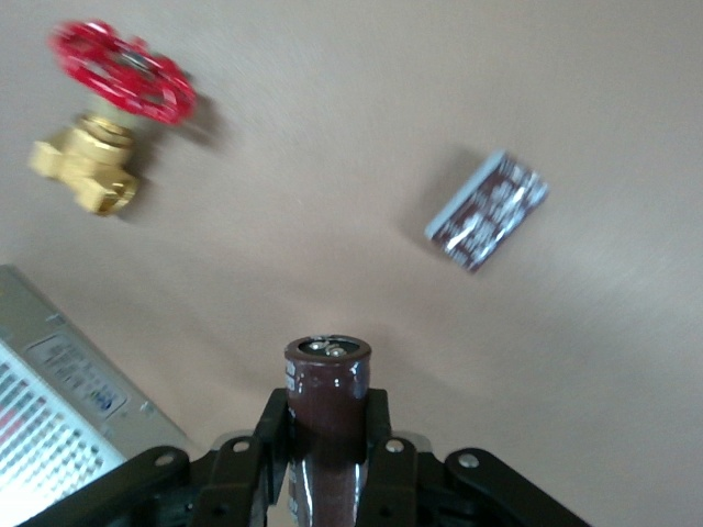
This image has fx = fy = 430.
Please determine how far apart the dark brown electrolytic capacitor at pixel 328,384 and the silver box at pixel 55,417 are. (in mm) Around 143mm.
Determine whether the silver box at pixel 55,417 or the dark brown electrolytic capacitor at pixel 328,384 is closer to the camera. It's the dark brown electrolytic capacitor.
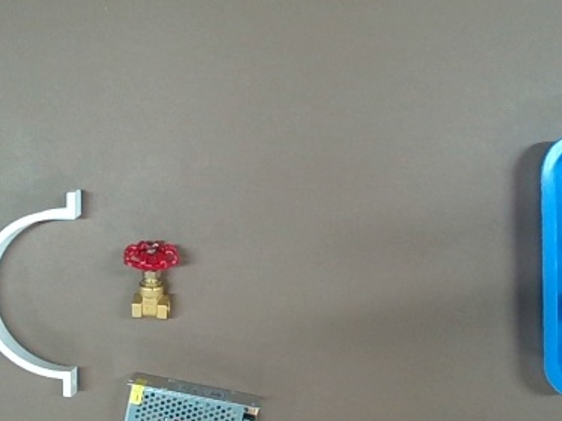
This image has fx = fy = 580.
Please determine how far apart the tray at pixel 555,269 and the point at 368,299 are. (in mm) Around 185mm.
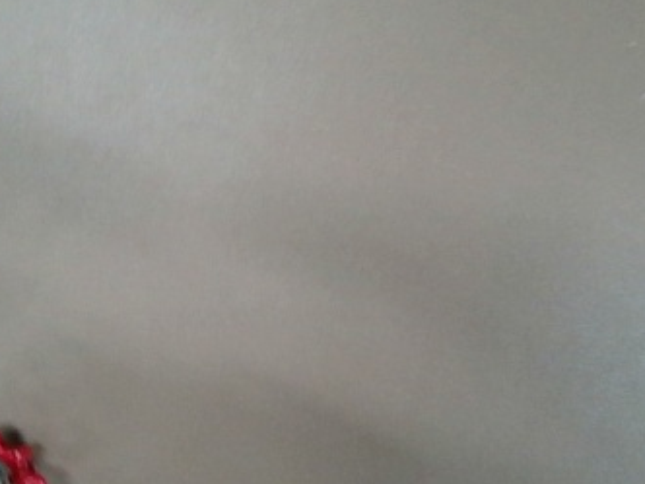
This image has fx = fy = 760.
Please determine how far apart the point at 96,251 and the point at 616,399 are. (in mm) Around 235mm.
